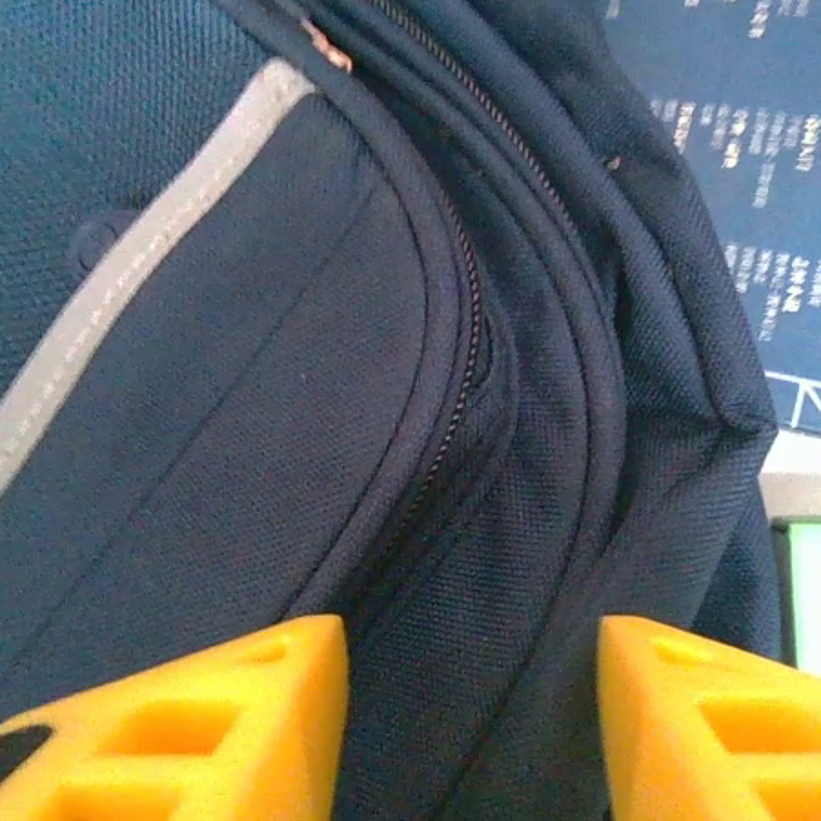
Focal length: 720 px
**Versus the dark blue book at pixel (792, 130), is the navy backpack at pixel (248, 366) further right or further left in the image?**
left

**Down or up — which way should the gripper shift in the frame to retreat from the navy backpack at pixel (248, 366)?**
down

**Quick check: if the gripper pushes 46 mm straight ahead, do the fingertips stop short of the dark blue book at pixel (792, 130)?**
yep

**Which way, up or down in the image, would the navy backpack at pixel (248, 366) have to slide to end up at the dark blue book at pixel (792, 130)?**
up

